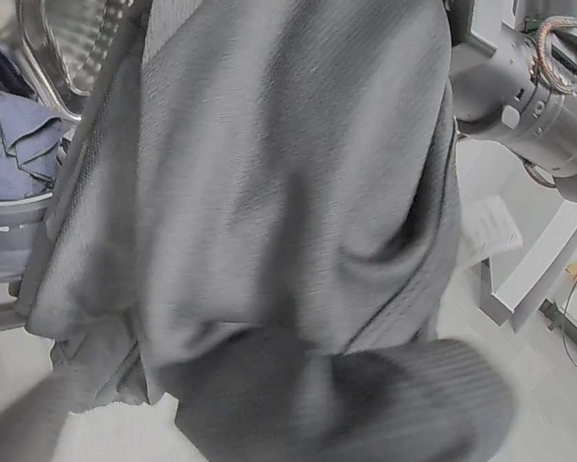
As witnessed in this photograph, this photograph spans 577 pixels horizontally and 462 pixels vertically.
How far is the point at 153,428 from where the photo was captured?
1.616ft

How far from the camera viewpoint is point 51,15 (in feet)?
1.109

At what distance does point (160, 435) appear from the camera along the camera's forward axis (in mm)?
490

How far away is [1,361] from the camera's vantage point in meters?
0.277

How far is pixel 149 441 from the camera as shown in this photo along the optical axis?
47.1cm

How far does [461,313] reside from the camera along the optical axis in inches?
63.28

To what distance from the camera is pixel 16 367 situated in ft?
0.993

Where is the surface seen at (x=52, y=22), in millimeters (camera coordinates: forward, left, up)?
(346, 297, 281)

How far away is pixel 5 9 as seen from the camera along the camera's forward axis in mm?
276

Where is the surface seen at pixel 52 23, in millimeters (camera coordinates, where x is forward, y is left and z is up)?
(349, 298, 280)

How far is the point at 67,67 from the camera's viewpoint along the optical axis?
41.6cm

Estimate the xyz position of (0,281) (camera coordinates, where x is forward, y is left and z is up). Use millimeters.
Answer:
(222, 225, -50)
